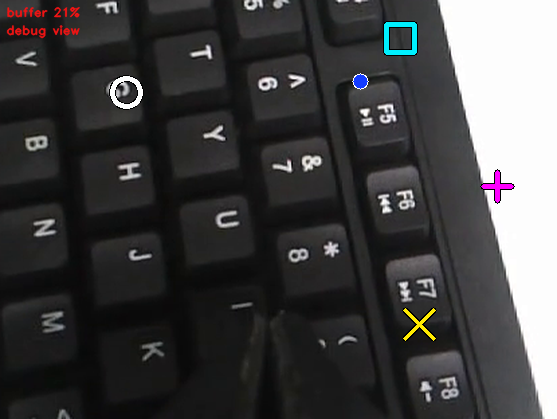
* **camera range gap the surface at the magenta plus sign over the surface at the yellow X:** 0.033 metres
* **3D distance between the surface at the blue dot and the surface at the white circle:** 0.051 metres
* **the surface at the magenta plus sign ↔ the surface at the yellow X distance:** 0.051 metres
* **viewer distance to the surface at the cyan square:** 0.149 metres
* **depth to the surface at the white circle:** 0.143 metres
